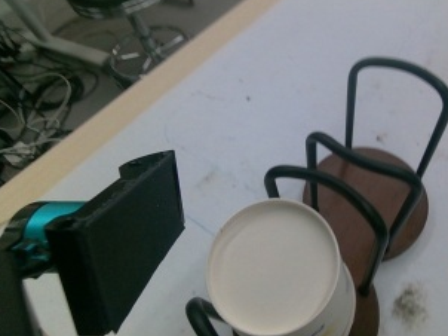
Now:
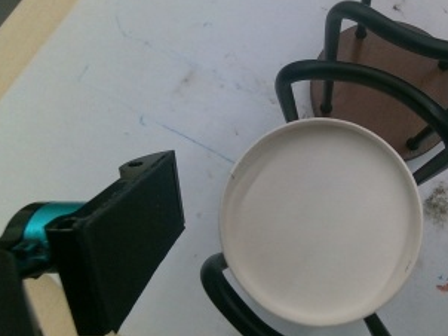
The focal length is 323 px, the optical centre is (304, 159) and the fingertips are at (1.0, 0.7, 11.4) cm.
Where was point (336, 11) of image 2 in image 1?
[310, 137]
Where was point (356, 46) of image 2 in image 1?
[343, 166]
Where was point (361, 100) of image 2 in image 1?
[343, 208]
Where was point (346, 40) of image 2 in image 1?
[334, 161]
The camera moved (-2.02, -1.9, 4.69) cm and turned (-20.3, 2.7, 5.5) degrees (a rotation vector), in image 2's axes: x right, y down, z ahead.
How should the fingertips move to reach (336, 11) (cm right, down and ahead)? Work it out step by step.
In image 1: (310, 137)
Lens distortion: small
With the camera's turn undone = (310, 137) rotated by (20.3, -2.7, -5.5) degrees = (286, 14)
Disparity in x = 286 - 336 = -50 px
Pixels from centre = 286 - 304 = -18 px
Depth = (focal length * move right - pixels from centre * move ahead) / disparity = (323 * (-2.02) - (-18) * 4.69) / (-50) = (-652.46 - (-84.42)) / (-50) = -568.04 / (-50) = 11.4 cm
Right of the camera = (x - centre x) * depth / focal length = (336 - 304) * 11.4 / 323 = 1.1 cm
Down from the camera = (y - centre y) * depth / focal length = (11 - 159) * 11.4 / 323 = -5.2 cm
Offset = (right, down, depth) - fingertips = (1.1, -5.2, 11.4) - (1.0, 0.7, 11.4) = (0.1, -5.9, 0.0) cm
Between the fingers? no
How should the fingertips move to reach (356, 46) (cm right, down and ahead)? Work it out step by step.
In image 1: (343, 166)
Lens distortion: small
With the camera's turn undone = (343, 166) rotated by (20.3, -2.7, -5.5) degrees = (324, 44)
Disparity in x = 324 - 356 = -32 px
Pixels from centre = 324 - 304 = 20 px
Depth = (focal length * move right - pixels from centre * move ahead) / disparity = (323 * (-2.02) - 20 * 4.69) / (-32) = (-652.46 - 93.8) / (-32) = -746.26 / (-32) = 23.3 cm
Right of the camera = (x - centre x) * depth / focal length = (356 - 304) * 23.3 / 323 = 3.8 cm
Down from the camera = (y - centre y) * depth / focal length = (46 - 159) * 23.3 / 323 = -8.2 cm
Offset = (right, down, depth) - fingertips = (3.8, -8.2, 23.3) - (1.0, 0.7, 11.4) = (2.8, -8.9, 11.9) cm
Between the fingers? no
